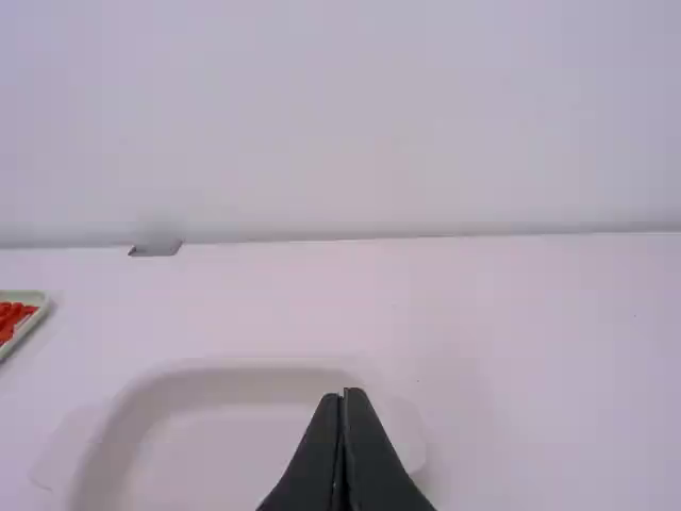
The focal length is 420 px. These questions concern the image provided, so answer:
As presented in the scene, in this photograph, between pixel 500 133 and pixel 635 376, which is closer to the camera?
pixel 635 376

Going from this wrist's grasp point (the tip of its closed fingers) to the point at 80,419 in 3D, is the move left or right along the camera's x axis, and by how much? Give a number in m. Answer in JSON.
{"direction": "left", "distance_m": 0.174}

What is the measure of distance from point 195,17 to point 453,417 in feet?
1.610

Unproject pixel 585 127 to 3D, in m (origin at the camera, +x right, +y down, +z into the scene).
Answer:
(0.313, -0.171, 0.530)

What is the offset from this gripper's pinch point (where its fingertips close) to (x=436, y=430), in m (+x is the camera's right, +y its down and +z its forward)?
(0.070, 0.092, 0.216)

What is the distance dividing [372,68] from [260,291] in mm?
294

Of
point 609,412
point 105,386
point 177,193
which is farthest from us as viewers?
point 177,193

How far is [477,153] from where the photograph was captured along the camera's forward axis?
54.6 centimetres

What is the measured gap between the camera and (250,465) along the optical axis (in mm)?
285

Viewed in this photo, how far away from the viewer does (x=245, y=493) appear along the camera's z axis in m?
0.268

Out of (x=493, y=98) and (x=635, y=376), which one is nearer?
(x=635, y=376)

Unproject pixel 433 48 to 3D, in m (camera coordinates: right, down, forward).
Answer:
(0.107, -0.248, 0.485)

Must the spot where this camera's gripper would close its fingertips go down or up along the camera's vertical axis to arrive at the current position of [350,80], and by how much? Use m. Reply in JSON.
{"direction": "up", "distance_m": 0.251}

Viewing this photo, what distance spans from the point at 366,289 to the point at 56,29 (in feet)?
1.507

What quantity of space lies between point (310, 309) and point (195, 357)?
124mm

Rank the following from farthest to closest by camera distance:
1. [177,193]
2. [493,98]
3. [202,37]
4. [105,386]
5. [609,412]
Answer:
[177,193]
[493,98]
[202,37]
[105,386]
[609,412]

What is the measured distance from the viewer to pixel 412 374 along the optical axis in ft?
1.181

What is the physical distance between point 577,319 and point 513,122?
0.848 ft

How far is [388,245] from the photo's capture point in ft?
1.850

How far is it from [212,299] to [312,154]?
225 millimetres

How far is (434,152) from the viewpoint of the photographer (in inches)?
21.42

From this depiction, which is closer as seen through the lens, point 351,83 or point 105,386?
point 105,386

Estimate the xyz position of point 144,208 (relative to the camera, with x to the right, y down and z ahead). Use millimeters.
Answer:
(-274, -72, 575)

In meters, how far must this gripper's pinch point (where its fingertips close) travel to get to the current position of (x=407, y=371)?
0.282

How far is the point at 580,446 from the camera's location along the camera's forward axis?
29.6 centimetres

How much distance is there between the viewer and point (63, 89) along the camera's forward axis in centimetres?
50.0

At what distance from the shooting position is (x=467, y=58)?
0.490 meters
